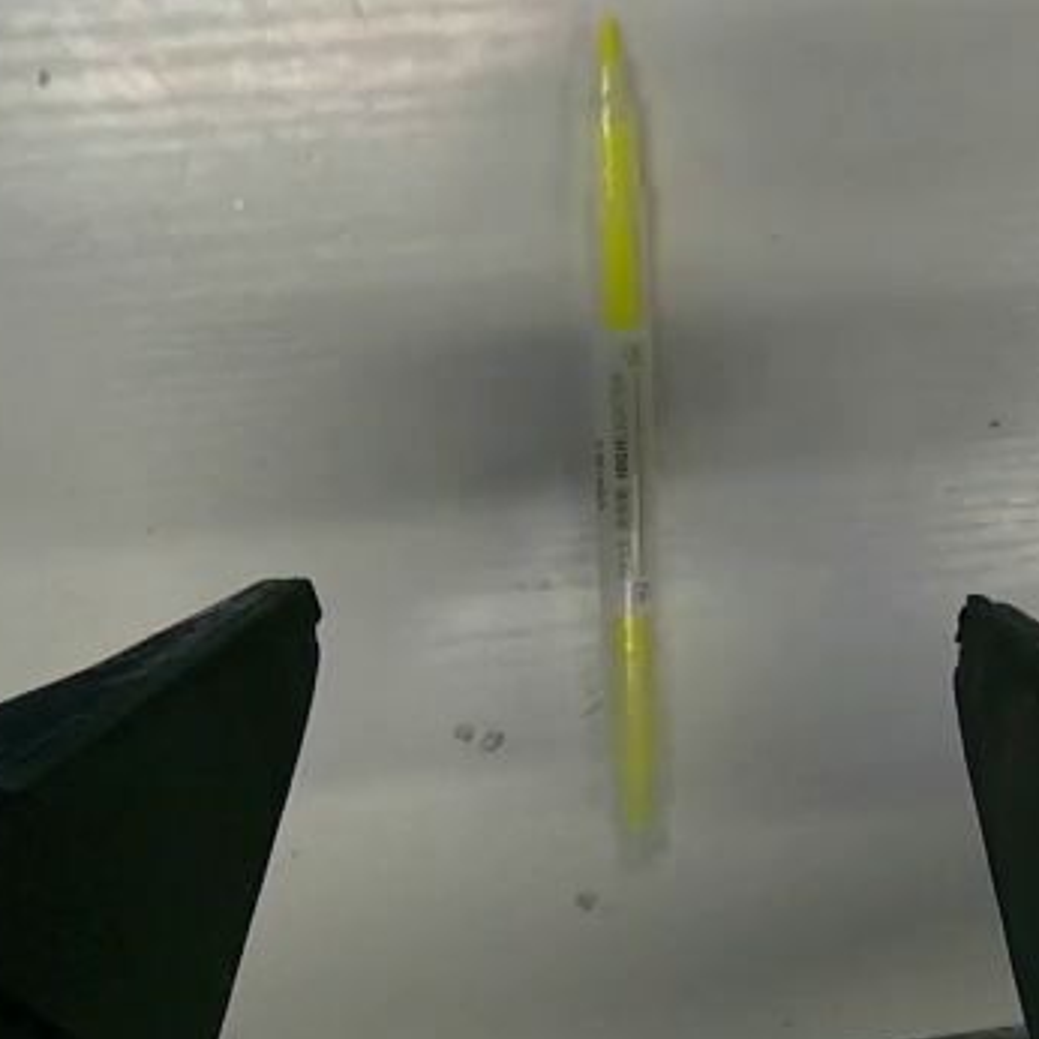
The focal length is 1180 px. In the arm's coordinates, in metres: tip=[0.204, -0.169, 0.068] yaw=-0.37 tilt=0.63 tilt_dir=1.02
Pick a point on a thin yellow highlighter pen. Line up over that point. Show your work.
Thin yellow highlighter pen: at (626, 352)
Where the gripper would land: (603, 506)
Offset right in the image: about 0.004 m
Offset up in the image: about 0.026 m
Image right, in the arm's axes = (cos(yaw), sin(yaw)) = (cos(-0.37), sin(-0.37)) = (0.932, -0.362)
Image up, in the arm's axes = (-sin(yaw), cos(yaw)) = (0.362, 0.932)
Move = offset right * image right + offset up * image up = 0.004 * (0.932, -0.362) + 0.026 * (0.362, 0.932) = (0.013, 0.023) m
Target = tip + move = (0.204, -0.169) + (0.013, 0.023) = (0.217, -0.146) m
Length of the move = sqrt(0.013^2 + 0.023^2) = 0.026 m
Lined up already (within 0.02 m)? 0.026 >= 0.02, so no
